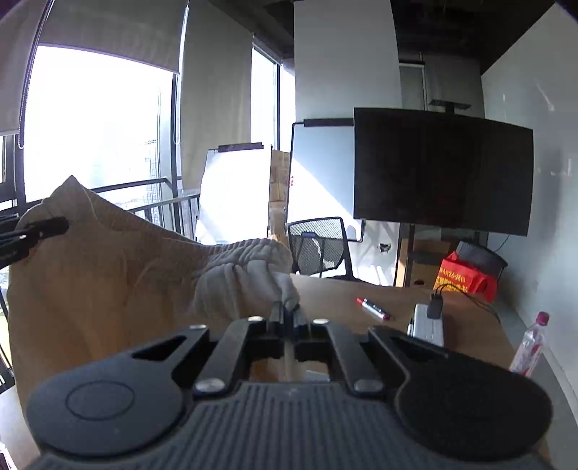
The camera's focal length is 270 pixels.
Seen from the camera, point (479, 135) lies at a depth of 51.8 in.
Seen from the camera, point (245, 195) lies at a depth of 84.1 in.
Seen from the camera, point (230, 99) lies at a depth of 104.2 in.
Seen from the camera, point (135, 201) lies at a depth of 74.2 in.
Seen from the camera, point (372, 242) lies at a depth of 81.0 in.
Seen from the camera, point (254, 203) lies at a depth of 83.4 in.
